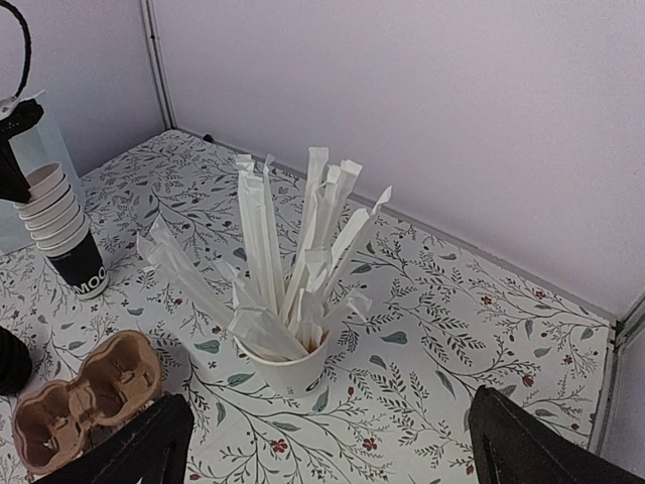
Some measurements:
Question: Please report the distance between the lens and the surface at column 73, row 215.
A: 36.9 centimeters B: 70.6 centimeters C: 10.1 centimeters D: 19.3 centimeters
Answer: A

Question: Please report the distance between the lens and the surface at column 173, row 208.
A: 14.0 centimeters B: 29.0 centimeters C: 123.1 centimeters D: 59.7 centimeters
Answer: D

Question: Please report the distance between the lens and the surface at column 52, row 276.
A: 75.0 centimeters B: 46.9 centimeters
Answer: B

